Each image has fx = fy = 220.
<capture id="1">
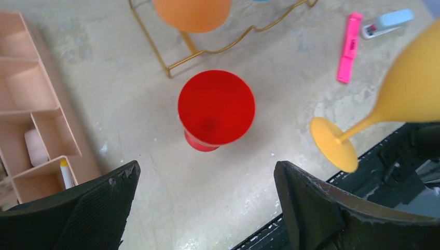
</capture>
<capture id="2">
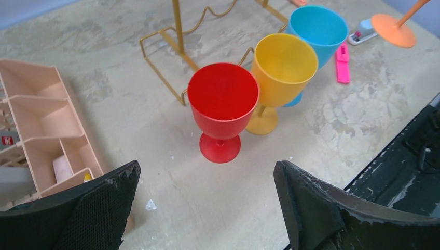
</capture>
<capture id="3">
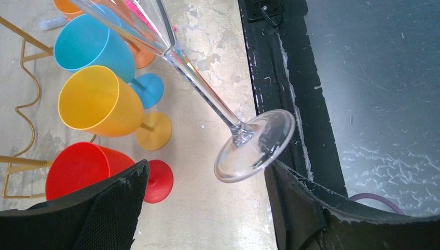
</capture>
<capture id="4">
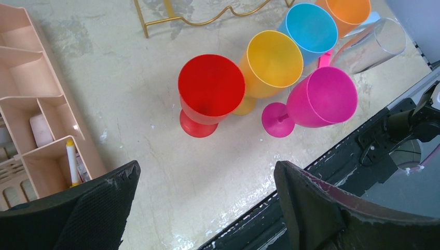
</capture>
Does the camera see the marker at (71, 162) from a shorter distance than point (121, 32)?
Yes
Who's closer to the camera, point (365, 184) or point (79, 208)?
Point (79, 208)
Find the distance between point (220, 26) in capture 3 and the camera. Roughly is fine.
0.45 m
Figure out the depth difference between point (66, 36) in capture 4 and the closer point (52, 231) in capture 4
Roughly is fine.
0.33 m
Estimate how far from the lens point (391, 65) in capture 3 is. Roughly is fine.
0.36 m
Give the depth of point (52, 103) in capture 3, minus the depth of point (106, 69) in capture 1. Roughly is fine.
0.10 m
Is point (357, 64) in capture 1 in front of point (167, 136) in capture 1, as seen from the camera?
No
